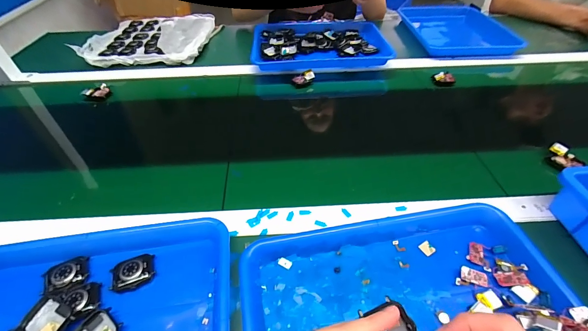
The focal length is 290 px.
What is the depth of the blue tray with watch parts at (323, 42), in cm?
75.8
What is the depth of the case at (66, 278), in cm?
33.6
